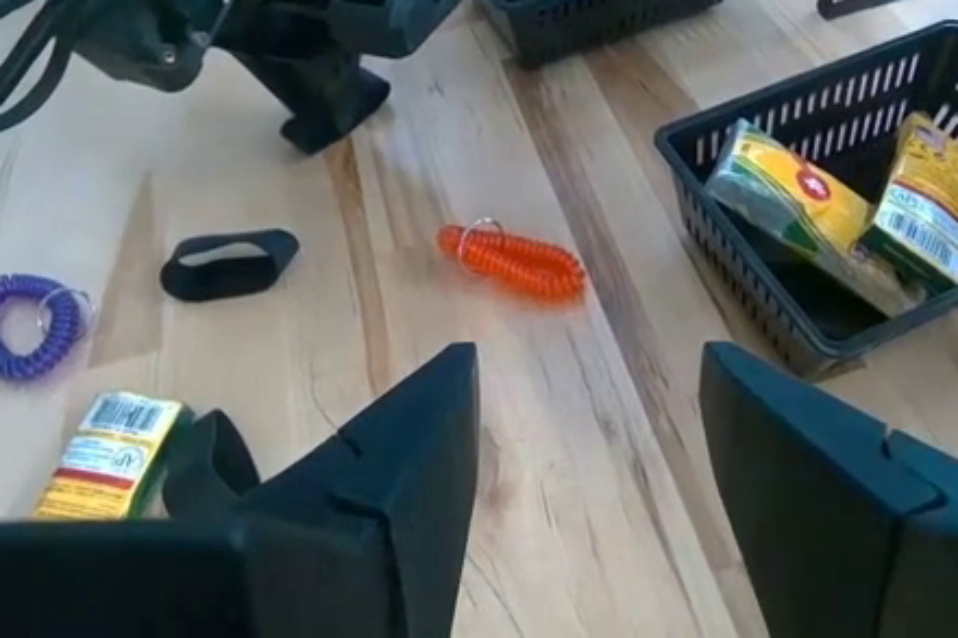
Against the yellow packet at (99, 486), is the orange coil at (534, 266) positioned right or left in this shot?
right
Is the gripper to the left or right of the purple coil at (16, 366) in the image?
right
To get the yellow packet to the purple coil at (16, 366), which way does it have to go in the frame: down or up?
up
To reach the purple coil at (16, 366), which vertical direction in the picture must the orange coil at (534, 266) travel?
down
